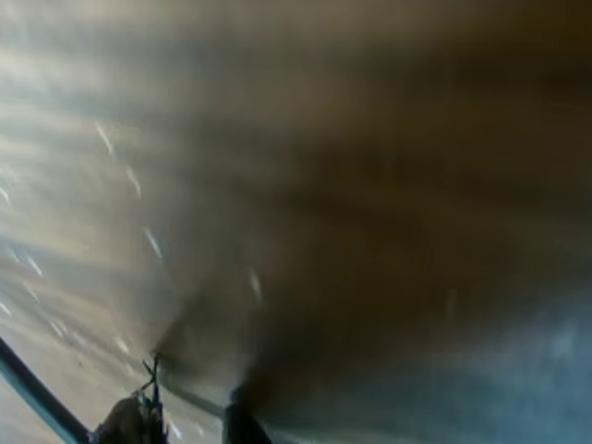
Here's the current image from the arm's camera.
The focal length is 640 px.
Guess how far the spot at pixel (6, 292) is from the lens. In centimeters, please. 10.8 centimeters.
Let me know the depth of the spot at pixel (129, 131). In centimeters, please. 5.9 centimeters.
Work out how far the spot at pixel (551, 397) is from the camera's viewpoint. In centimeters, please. 6.3 centimeters.
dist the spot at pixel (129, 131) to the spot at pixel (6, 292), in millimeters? 63 millimeters.
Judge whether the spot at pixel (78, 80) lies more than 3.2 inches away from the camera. No.
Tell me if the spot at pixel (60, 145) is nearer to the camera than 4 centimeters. No.
